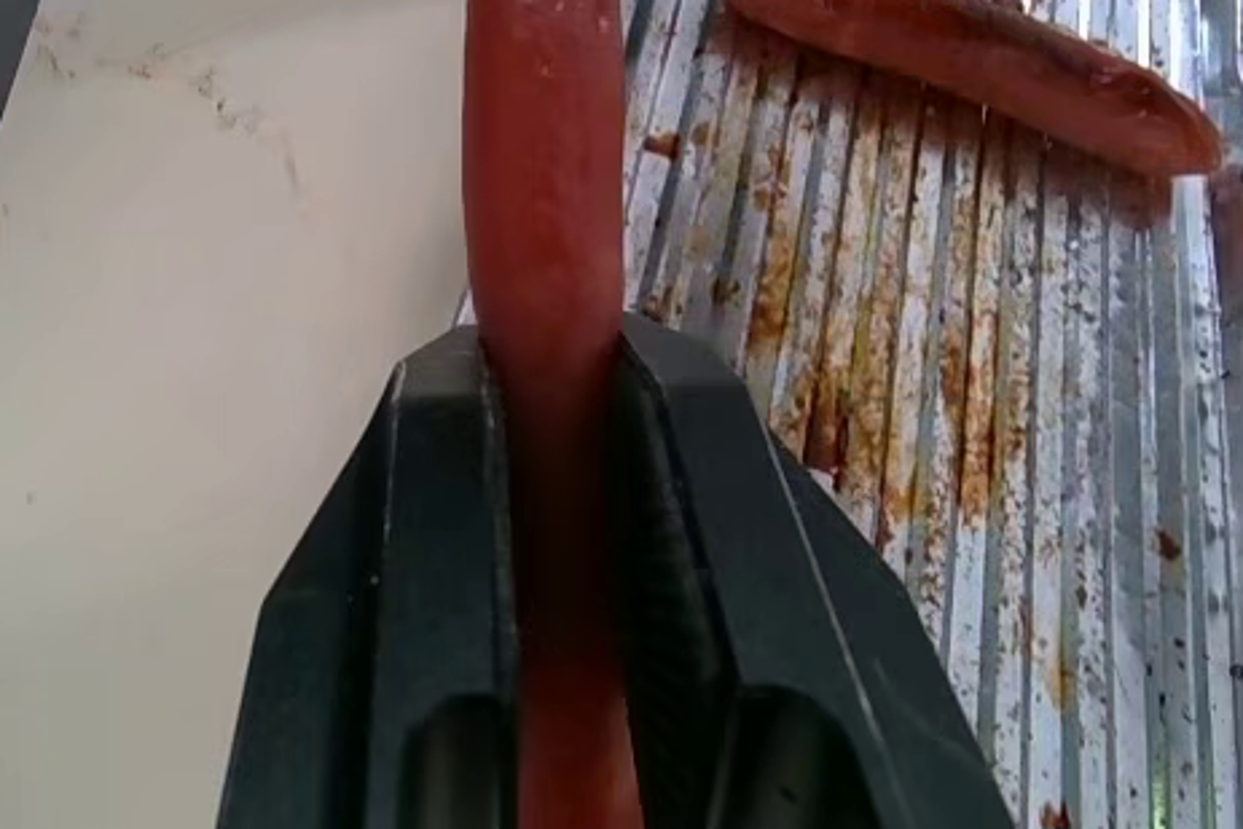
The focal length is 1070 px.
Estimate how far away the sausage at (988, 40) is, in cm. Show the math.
True size ~ 1.8 cm
Opposite edges: (964, 99), (1003, 5)
Size in pixels = sqrt((1003 - 964)**2 + (99 - 5)**2) = 102 px
Depth = focal length * true size / size in pixels = 1070 * 1.8 / 102 = 18.9 cm
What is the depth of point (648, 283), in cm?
18.8
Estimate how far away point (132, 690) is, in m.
0.152
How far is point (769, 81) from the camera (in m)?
0.209
